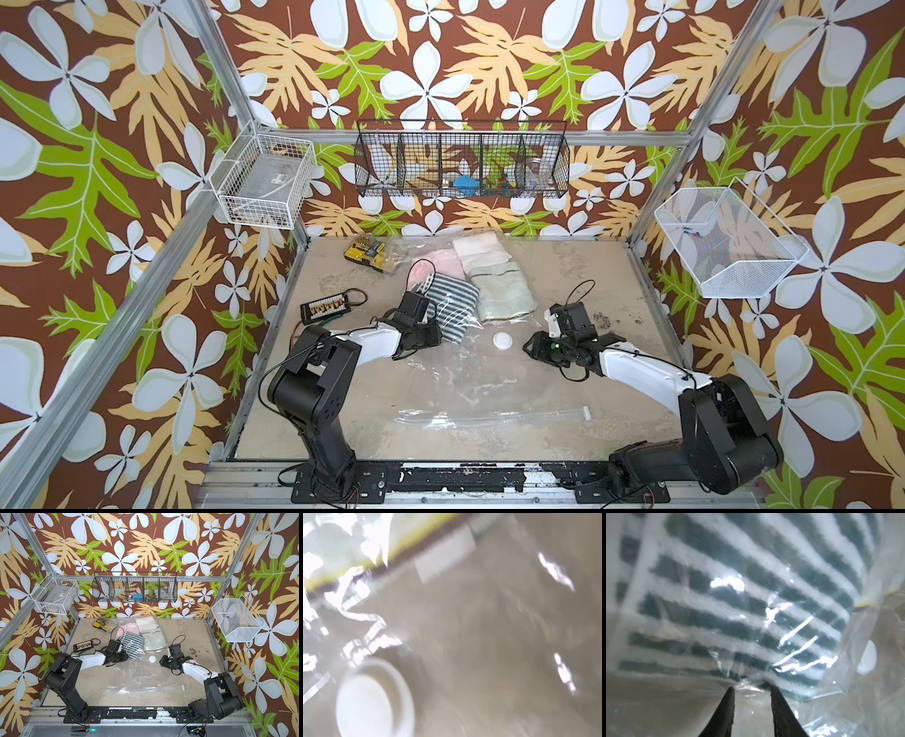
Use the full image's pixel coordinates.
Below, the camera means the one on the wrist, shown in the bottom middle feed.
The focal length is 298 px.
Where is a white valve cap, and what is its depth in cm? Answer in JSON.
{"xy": [375, 713], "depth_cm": 15.2}
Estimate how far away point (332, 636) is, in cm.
18.1
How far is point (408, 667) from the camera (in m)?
0.162
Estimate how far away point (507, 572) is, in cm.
13.4
